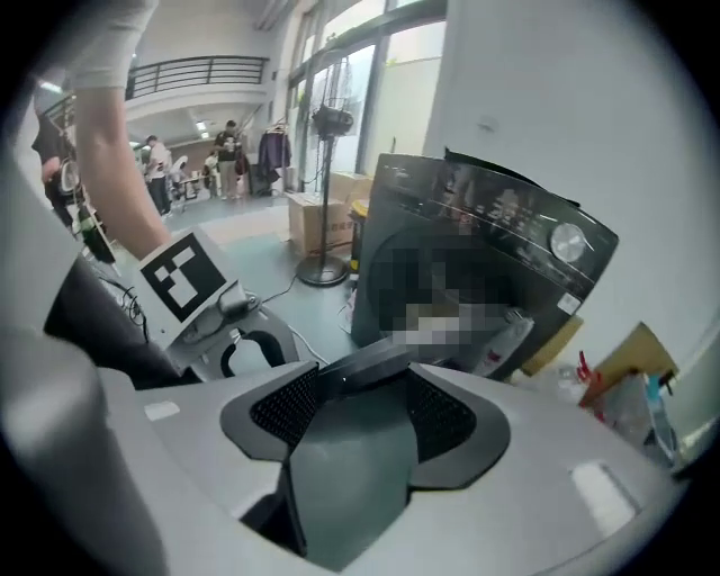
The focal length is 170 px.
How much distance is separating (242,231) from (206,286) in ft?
7.389

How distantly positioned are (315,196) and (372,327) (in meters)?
1.283

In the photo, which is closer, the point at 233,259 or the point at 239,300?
the point at 239,300

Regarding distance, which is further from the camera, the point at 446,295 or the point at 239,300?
the point at 446,295

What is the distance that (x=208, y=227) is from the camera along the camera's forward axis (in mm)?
1862

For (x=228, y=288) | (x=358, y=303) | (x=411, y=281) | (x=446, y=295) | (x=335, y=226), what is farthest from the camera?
(x=335, y=226)

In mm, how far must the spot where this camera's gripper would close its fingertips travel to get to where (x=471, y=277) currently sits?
338

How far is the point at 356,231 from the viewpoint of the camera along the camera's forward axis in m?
1.213

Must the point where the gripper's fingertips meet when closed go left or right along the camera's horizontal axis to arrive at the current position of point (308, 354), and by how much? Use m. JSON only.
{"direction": "left", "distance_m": 0.248}

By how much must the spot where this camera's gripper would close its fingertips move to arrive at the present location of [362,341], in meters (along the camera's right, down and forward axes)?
(0.016, 0.230, 0.695)

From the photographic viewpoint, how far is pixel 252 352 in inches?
28.36

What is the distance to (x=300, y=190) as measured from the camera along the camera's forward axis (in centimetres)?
297.1

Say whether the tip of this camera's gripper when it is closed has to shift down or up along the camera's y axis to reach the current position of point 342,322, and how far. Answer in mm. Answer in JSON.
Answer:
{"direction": "down", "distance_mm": 172}

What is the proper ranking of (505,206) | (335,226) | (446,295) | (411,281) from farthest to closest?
(335,226) → (411,281) → (446,295) → (505,206)

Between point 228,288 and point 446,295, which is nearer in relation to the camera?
point 228,288

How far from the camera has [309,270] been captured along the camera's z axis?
1.253 m

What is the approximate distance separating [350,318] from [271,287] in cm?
61.9

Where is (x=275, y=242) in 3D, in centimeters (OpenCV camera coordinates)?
(-88.8, -42.4, 162.5)

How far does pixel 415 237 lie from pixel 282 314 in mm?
864

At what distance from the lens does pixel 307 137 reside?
2.278m

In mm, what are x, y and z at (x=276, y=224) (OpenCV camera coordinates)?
(-1091, -760, 1994)

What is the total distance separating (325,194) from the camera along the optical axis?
0.984m

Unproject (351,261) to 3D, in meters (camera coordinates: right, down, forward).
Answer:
(-0.078, -0.183, 1.408)

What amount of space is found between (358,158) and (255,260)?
1.546 metres

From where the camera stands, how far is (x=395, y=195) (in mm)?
407

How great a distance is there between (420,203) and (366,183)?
1.179m

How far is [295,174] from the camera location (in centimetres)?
299.0
